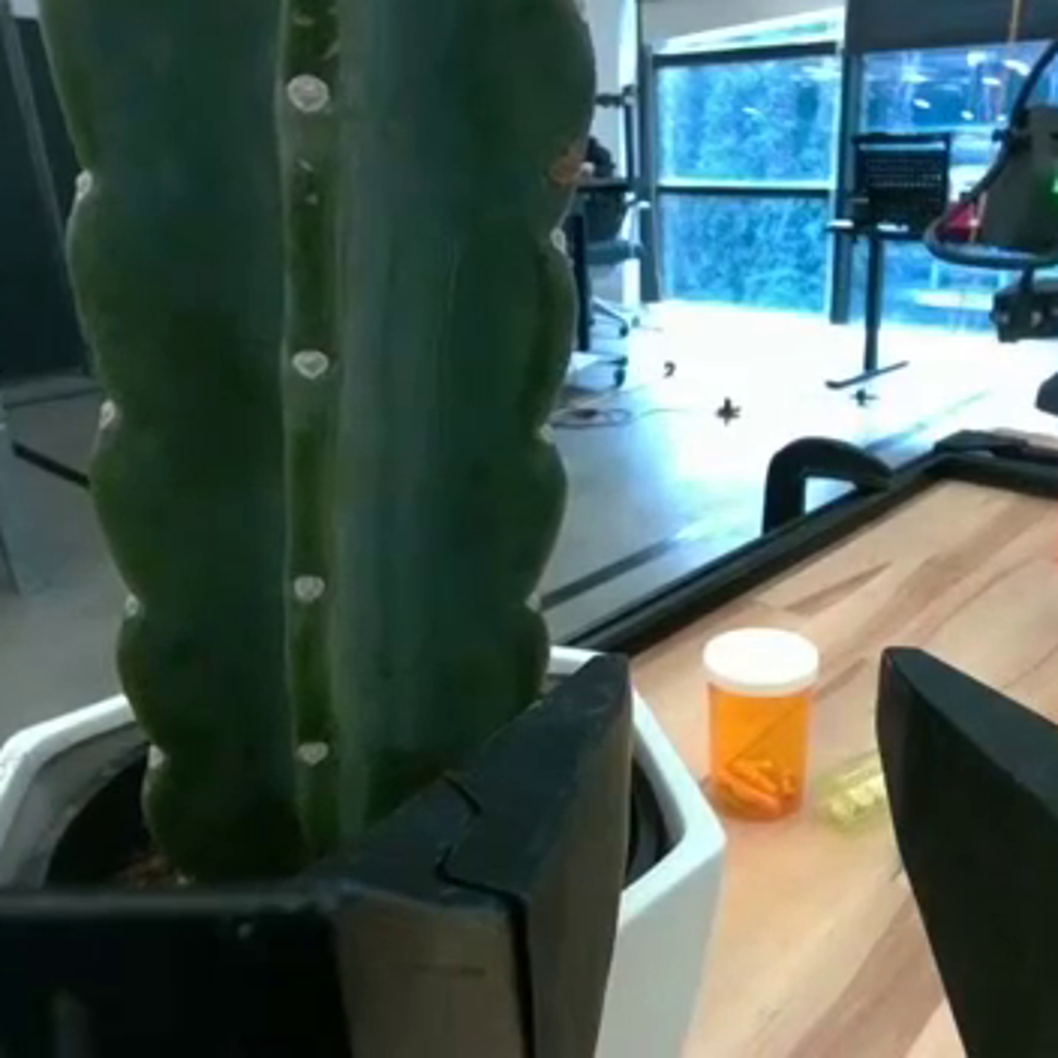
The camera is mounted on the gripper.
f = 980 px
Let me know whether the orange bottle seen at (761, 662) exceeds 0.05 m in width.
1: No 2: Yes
1
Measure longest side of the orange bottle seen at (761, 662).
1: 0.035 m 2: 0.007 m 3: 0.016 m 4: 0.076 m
4
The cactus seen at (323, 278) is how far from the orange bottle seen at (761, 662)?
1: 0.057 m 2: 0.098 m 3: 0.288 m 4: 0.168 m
3
